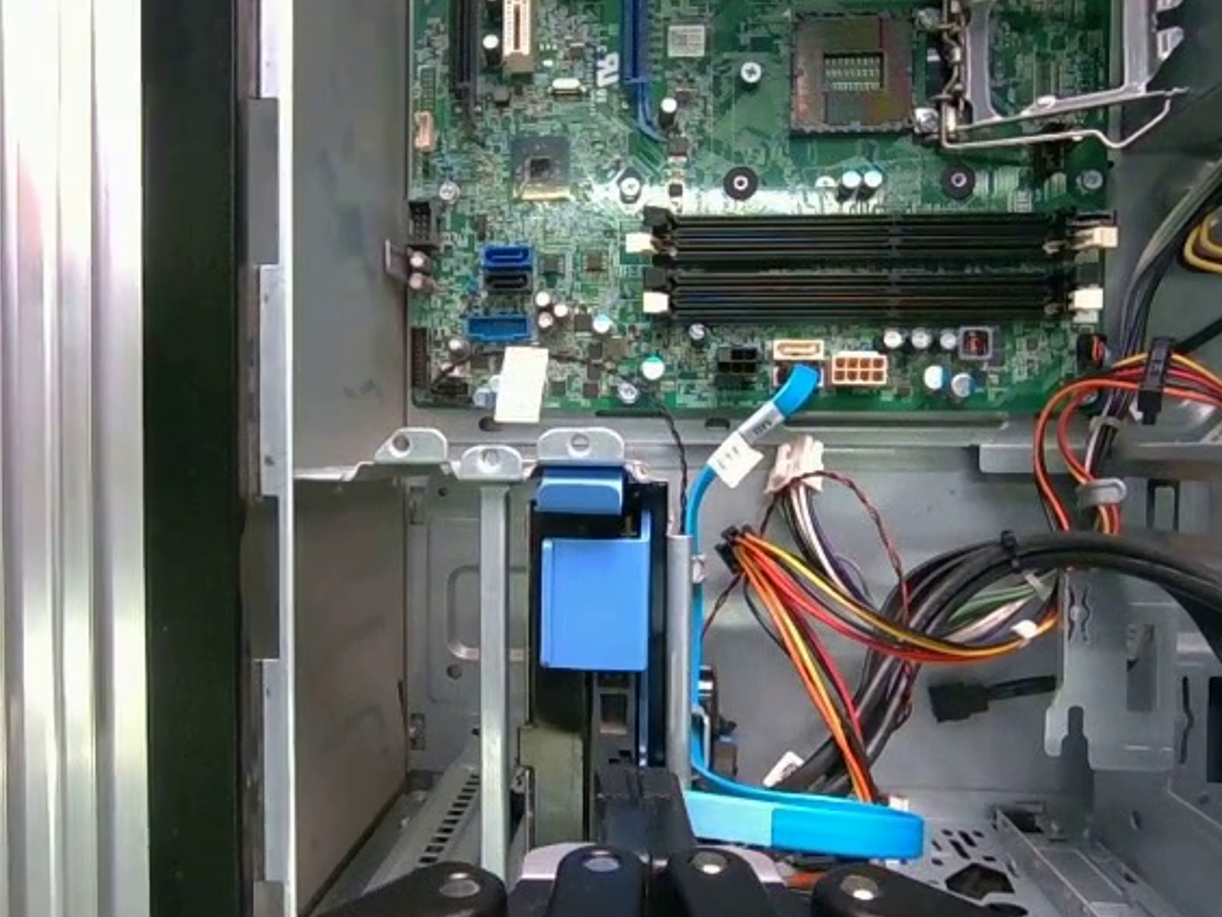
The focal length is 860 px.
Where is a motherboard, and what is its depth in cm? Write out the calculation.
Position in the image: (709, 165)
Opposite edges: (410, 178), (1108, 178)
Span in the image = 1108 - 410 = 698 px
Physical span ≈ 24.3 cm
Depth = focal length · physical span / span in the image = 860 · 24.3 / 698 = 29.9 cm
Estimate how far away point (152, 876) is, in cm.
16.3
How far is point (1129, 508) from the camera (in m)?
0.278
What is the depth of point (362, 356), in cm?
27.7
